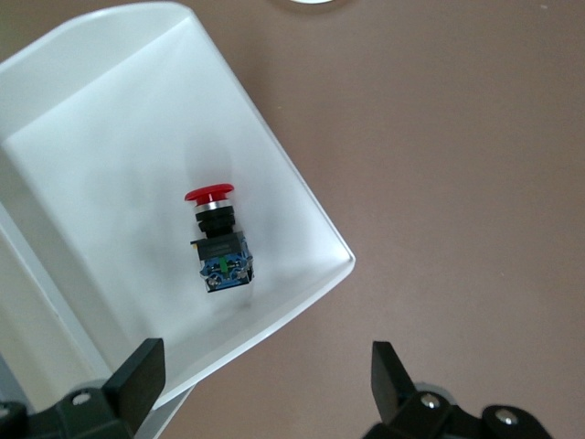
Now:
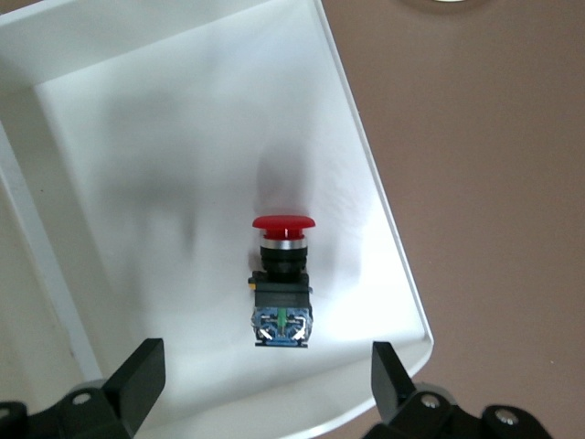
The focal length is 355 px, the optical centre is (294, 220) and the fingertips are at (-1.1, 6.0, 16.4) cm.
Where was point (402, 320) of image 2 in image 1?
[325, 247]
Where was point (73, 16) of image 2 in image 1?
[16, 80]
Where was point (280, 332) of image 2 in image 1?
[225, 277]
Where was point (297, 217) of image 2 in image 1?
[218, 185]
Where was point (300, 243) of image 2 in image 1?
[224, 203]
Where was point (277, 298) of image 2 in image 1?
[214, 249]
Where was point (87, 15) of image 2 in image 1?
[26, 76]
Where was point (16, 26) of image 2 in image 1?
out of view
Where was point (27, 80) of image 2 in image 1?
out of view
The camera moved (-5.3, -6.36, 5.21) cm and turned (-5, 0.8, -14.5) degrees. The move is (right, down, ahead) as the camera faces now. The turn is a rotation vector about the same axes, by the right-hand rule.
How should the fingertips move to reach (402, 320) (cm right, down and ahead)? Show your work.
In image 1: (325, 247)
Lens distortion: small
Without the rotation = (325, 247) rotated by (5, -0.8, 14.5) degrees = (316, 223)
Shift in y = 223 - 320 = -97 px
Pixels from centre = 223 - 220 = 3 px
Depth = (focal length × move down - pixels from centre × move ahead) / shift = (355 × (-6.36) - 3 × 5.21) / (-97) = (-2257.8 - 15.63) / (-97) = -2273.43 / (-97) = 23.4 cm
Right of the camera = (x - centre x) × depth / focal length = (402 - 294) × 23.4 / 355 = 7.1 cm
Down from the camera = (y - centre y) × depth / focal length = (320 - 220) × 23.4 / 355 = 6.6 cm
From the fingertips = (right, down, depth) - fingertips = (7.1, 6.6, 23.4) - (-1.1, 6.0, 16.4) = (8.2, 0.6, 7.0) cm
Between the fingers? no
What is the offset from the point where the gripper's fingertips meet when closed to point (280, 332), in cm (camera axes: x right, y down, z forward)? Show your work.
In image 1: (225, 277)
Lens distortion: small
Without the rotation = (225, 277) rotated by (5, -0.8, 14.5) degrees = (212, 226)
Shift in y = 226 - 332 = -106 px
Pixels from centre = 226 - 220 = 6 px
Depth = (focal length × move down - pixels from centre × move ahead) / shift = (355 × (-6.36) - 6 × 5.21) / (-106) = (-2257.8 - 31.26) / (-106) = -2289.06 / (-106) = 21.6 cm
Right of the camera = (x - centre x) × depth / focal length = (280 - 294) × 21.6 / 355 = -0.9 cm
Down from the camera = (y - centre y) × depth / focal length = (332 - 220) × 21.6 / 355 = 6.8 cm
From the fingertips = (right, down, depth) - fingertips = (-0.9, 6.8, 21.6) - (-1.1, 6.0, 16.4) = (0.2, 0.8, 5.2) cm
Between the fingers? no
